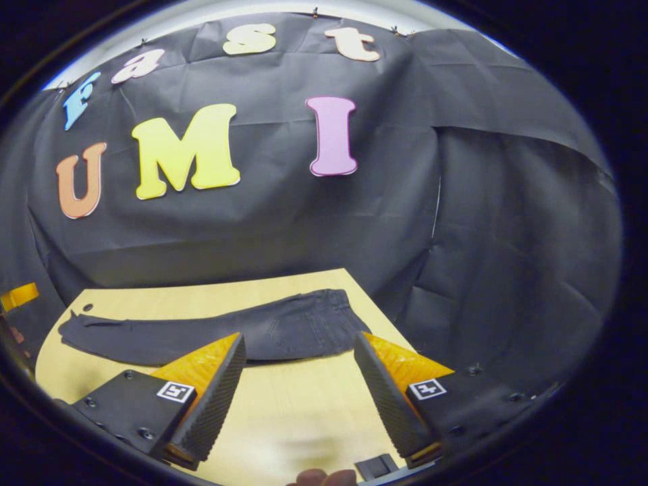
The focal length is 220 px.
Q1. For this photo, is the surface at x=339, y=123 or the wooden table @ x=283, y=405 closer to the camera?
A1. That's the wooden table @ x=283, y=405.

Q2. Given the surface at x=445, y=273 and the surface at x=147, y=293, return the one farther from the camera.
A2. The surface at x=445, y=273 lies farther out.

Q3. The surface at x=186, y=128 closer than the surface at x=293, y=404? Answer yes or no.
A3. No.

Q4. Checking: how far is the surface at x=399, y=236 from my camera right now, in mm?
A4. The depth is 808 millimetres.

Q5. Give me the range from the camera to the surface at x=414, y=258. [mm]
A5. Roughly 857 millimetres.

